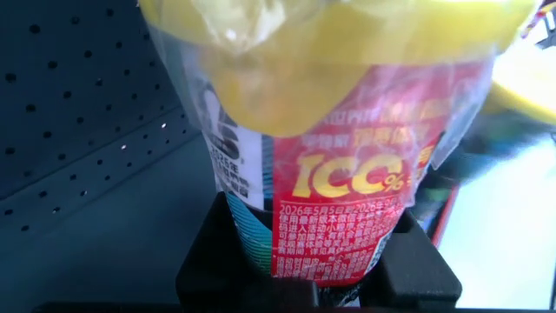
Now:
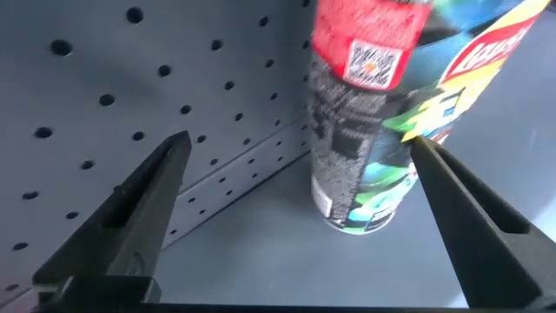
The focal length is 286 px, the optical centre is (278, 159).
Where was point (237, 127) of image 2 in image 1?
[109, 112]
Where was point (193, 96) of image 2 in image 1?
[73, 83]
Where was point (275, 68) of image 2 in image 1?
[133, 72]
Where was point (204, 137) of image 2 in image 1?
[83, 117]
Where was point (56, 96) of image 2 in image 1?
out of view
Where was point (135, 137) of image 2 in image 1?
[28, 105]
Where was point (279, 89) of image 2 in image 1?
[138, 88]
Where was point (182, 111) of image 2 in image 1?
[65, 94]
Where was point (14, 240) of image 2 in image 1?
out of view
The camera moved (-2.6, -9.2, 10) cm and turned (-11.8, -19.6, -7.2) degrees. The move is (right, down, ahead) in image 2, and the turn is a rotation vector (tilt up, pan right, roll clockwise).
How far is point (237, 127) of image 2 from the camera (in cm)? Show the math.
Match in image 1: (109, 112)
Lens distortion: small
Corrected for the turn = (109, 112) rotated by (11.8, 19.6, 7.2) degrees = (227, 44)
Parallax in y = 44 - 127 = -83 px
Pixels from centre = 44 - 159 = -115 px
Depth = (focal length * move down - pixels from centre * move ahead) / parallax = (286 * (-9.2) - (-115) * 10) / (-83) = (-2631.2 - (-1150)) / (-83) = -1481.2 / (-83) = 17.8 cm
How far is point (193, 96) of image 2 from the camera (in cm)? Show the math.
Match in image 1: (73, 83)
Lens distortion: small
Corrected for the turn = (73, 83) rotated by (11.8, 19.6, 7.2) degrees = (199, 15)
Parallax in y = 15 - 96 = -81 px
Pixels from centre = 15 - 159 = -144 px
Depth = (focal length * move down - pixels from centre * move ahead) / parallax = (286 * (-9.2) - (-144) * 10) / (-81) = (-2631.2 - (-1440)) / (-81) = -1191.2 / (-81) = 14.7 cm
